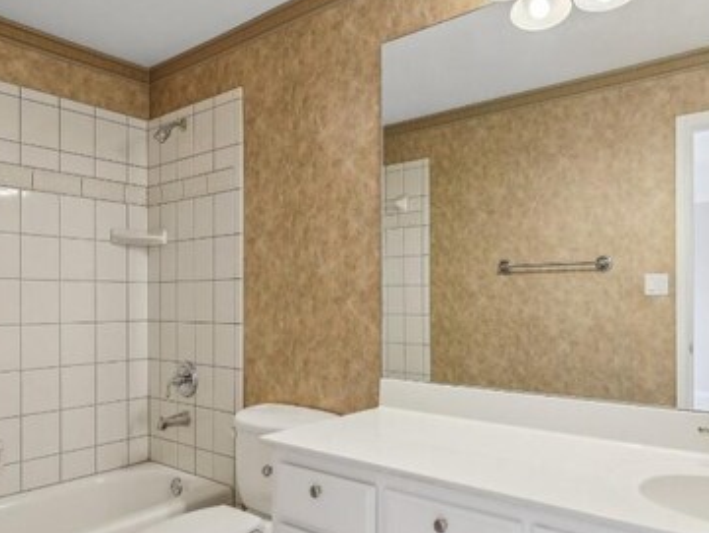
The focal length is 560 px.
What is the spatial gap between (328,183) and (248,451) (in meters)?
1.03

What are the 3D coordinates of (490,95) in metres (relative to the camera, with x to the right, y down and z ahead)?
(0.42, -0.52, 1.73)

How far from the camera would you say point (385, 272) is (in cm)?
194

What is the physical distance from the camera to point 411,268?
1.88 m

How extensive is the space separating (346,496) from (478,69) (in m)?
1.31

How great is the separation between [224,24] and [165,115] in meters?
0.64

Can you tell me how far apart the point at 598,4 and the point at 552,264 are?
71cm

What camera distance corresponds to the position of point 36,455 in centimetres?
256

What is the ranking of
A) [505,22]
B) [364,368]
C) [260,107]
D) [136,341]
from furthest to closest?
1. [136,341]
2. [260,107]
3. [364,368]
4. [505,22]

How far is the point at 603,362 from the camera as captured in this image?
1.44 meters

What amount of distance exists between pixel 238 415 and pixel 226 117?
130 cm

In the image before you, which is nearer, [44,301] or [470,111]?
[470,111]

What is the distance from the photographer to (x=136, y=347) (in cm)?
293

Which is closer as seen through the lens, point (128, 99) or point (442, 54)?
point (442, 54)

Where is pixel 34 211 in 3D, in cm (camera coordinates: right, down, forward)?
(-137, -23, 264)

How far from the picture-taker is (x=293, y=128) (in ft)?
7.56

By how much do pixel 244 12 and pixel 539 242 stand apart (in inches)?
61.8

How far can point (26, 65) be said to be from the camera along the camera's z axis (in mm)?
2654

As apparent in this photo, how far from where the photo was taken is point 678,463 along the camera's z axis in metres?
1.19

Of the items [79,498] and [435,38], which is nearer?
[435,38]

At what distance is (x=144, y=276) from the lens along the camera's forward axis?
9.79ft

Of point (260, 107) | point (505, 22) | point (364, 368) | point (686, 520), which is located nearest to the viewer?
point (686, 520)

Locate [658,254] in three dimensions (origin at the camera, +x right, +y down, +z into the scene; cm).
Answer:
(79, -3, 137)
